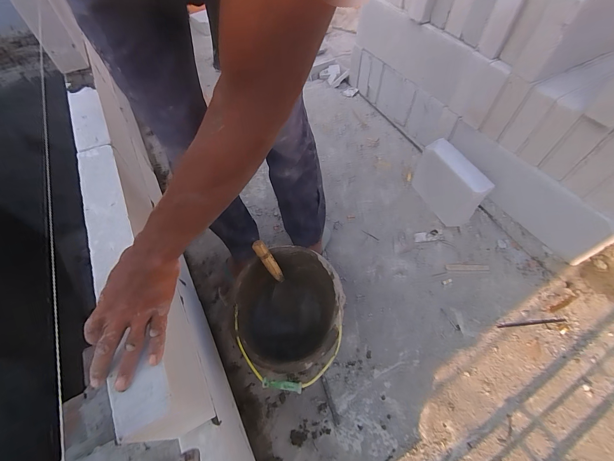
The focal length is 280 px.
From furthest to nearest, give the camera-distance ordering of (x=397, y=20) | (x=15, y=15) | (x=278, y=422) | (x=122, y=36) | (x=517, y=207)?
1. (x=15, y=15)
2. (x=397, y=20)
3. (x=517, y=207)
4. (x=278, y=422)
5. (x=122, y=36)

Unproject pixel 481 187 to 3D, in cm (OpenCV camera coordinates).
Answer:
(54.6, -13.3, 88.8)

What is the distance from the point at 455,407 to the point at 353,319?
1.045 feet

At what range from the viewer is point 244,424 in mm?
694

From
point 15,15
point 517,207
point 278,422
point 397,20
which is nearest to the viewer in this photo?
point 278,422

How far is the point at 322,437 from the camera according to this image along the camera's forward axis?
68.7 centimetres

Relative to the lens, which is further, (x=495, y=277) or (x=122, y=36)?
(x=495, y=277)

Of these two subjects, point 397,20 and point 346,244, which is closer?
point 346,244

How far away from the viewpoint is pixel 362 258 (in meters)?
0.953

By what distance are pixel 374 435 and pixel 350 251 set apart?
0.510 m

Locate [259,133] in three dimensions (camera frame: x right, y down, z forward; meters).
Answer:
(-0.042, -0.086, 0.254)

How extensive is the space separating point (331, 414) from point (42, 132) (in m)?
2.752

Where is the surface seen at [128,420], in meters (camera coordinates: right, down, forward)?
(-0.224, 0.238, 0.358)

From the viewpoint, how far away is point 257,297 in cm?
77.1

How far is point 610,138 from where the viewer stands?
28.46 inches

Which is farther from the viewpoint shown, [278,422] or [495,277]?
[495,277]

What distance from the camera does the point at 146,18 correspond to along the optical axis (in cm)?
41.0

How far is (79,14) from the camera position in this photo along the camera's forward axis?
40.6 cm

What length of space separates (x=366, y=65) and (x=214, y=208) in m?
1.350

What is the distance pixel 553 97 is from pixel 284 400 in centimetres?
114.1

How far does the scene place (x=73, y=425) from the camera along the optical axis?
1187 millimetres

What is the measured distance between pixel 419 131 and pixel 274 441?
1.209 meters

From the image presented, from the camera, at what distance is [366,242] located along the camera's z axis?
0.990 metres
